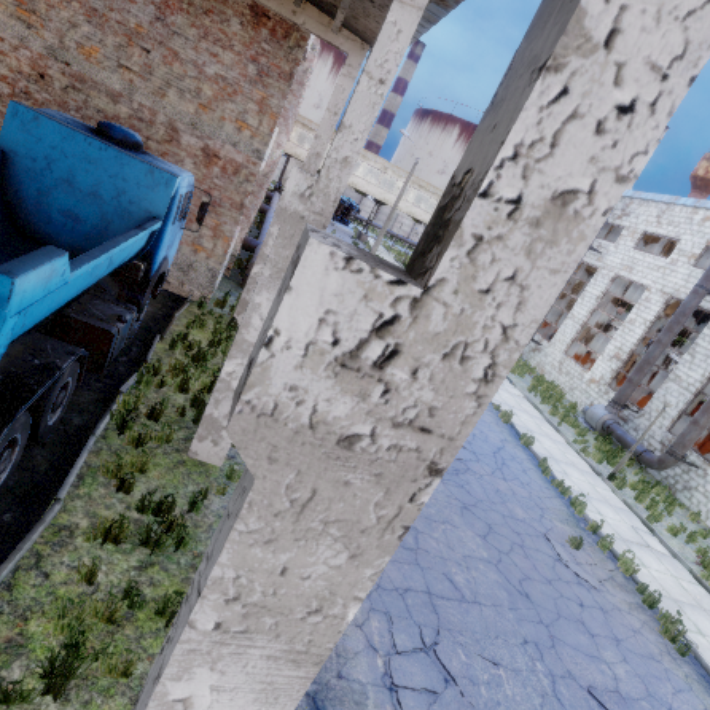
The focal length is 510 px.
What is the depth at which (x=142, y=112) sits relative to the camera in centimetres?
1331

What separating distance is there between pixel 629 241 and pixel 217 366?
26.1 metres

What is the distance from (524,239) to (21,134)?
991 centimetres

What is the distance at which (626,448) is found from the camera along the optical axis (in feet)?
71.7

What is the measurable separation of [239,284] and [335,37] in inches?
354

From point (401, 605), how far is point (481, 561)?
8.90ft

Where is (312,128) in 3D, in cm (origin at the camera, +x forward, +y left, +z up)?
(4848, 400, 2100)

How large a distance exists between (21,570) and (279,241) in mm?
5077

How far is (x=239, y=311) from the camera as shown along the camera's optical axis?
580 inches

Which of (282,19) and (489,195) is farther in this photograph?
(282,19)

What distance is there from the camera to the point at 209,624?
6.29 ft

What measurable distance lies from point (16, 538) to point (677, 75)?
691 centimetres

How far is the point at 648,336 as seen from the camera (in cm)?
2500

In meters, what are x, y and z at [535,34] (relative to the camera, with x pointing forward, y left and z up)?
(1.50, -0.51, 0.90)

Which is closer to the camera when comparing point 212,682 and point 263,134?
point 212,682

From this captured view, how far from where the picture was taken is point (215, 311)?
15.3 meters

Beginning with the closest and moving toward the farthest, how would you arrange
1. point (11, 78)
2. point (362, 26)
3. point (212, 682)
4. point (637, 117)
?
point (637, 117), point (212, 682), point (362, 26), point (11, 78)

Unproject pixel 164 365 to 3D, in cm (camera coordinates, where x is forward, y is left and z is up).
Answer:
(1083, 409, -25)

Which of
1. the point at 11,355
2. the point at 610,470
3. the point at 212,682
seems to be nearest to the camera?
the point at 212,682

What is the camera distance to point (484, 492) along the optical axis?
12.4 meters

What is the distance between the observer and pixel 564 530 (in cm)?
1238

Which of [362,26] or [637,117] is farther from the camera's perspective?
[362,26]

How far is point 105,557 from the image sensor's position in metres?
5.92
